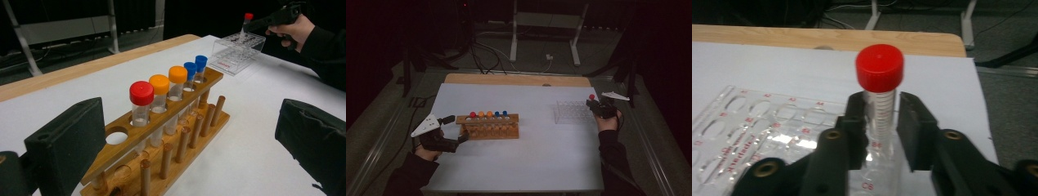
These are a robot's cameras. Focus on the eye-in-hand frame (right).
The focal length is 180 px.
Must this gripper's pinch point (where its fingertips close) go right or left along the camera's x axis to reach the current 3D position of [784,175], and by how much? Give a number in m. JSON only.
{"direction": "left", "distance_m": 0.033}

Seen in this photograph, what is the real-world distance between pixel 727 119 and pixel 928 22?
158.9cm

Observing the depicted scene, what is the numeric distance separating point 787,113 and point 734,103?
49mm

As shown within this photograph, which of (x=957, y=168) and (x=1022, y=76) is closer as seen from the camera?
(x=957, y=168)

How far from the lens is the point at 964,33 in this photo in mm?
1257

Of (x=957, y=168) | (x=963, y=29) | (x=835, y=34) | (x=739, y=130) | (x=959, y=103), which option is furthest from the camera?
(x=963, y=29)

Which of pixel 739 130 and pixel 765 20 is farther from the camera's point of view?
pixel 765 20

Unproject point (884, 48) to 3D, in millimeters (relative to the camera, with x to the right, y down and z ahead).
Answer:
(7, -18, 64)

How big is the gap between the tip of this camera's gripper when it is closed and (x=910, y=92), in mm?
122

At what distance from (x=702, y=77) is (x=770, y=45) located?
0.129 m

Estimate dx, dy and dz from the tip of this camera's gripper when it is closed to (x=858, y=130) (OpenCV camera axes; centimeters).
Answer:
(-1.1, 0.6, -4.2)

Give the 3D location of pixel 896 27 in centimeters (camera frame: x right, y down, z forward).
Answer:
(26.0, -56.8, 144.8)

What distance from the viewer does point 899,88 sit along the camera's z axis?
0.753 feet

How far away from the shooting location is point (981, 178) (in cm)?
4.9

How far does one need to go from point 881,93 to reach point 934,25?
155.9 cm

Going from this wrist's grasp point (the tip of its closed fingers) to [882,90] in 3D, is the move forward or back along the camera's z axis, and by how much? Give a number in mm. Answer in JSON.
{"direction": "back", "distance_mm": 47}

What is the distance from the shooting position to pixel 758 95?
0.146 metres

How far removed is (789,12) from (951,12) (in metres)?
1.332

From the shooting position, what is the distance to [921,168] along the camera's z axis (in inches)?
3.13

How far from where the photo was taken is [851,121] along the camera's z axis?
0.070m

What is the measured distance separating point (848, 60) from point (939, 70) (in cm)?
13.2

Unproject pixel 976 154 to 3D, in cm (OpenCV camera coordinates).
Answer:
(3.7, 1.9, 5.9)

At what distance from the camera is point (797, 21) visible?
57.39 inches

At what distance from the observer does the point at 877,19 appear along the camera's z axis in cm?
151.4

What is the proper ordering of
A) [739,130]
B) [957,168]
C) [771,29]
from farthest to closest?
[771,29] > [739,130] > [957,168]

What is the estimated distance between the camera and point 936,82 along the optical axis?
9.02 inches

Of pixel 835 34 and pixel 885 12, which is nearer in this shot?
pixel 835 34
